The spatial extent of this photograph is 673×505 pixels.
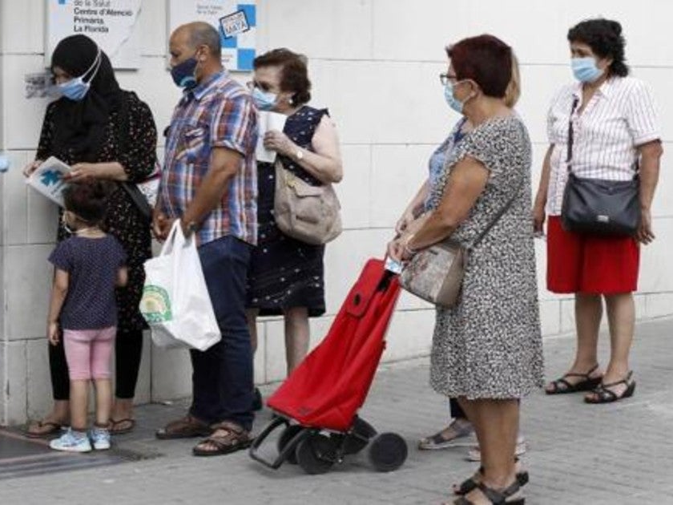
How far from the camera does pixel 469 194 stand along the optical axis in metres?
11.6

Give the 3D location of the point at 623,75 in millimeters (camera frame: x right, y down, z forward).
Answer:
(1435, -883, 15427)

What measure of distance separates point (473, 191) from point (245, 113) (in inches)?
100

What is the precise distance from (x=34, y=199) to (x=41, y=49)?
2.40ft

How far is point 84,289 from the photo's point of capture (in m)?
14.2

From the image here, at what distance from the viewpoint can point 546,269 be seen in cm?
1782

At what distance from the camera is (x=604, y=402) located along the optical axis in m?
15.4

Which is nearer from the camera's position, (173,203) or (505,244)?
(505,244)

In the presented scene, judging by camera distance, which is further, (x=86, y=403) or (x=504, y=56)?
(x=86, y=403)

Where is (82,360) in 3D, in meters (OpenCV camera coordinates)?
(-1.17, 0.50, 14.24)

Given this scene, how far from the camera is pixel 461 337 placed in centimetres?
1184

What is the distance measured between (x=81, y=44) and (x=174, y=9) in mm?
1396

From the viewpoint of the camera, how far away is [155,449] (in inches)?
564

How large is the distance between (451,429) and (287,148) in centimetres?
161

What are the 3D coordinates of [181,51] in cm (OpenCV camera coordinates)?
(-71, -92, 1410)

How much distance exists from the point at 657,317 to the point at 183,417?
4.72 m

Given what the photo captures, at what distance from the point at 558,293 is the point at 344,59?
2.05m

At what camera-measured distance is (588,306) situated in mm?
15745

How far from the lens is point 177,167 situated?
1421cm

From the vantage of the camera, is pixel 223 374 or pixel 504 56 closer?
pixel 504 56

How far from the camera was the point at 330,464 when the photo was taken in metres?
13.3
